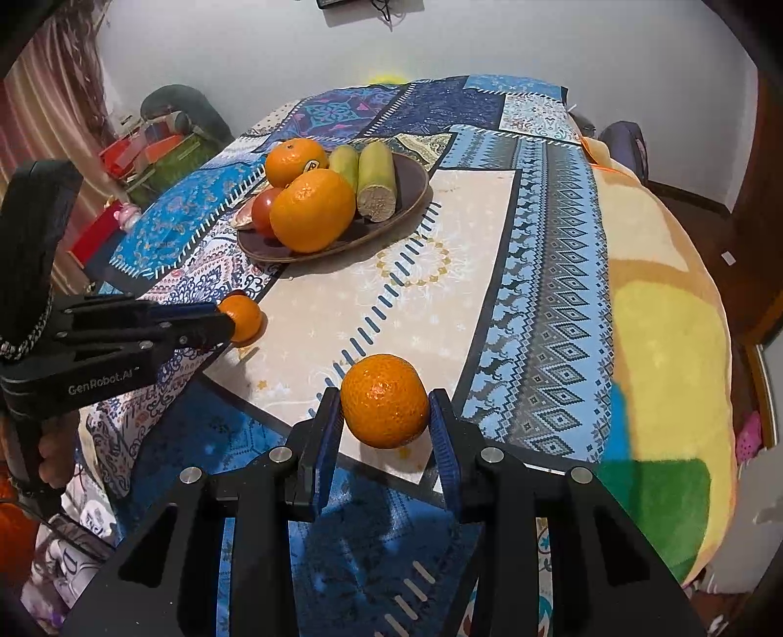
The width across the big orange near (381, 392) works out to 3.1 cm.
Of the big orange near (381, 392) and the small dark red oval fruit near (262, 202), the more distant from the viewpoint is the small dark red oval fruit.
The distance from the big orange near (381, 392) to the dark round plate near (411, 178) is 22.4 cm.
